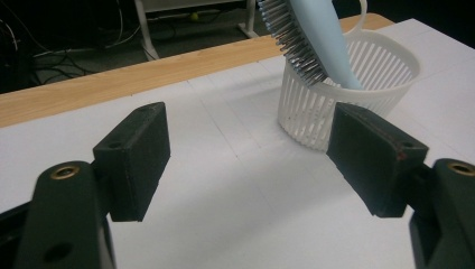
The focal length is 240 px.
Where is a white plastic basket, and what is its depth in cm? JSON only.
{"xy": [384, 64], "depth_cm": 28.2}
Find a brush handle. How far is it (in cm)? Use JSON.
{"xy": [315, 14], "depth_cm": 15.4}
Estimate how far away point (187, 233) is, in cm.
21.1
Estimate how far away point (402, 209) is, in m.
0.080
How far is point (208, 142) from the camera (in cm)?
27.8
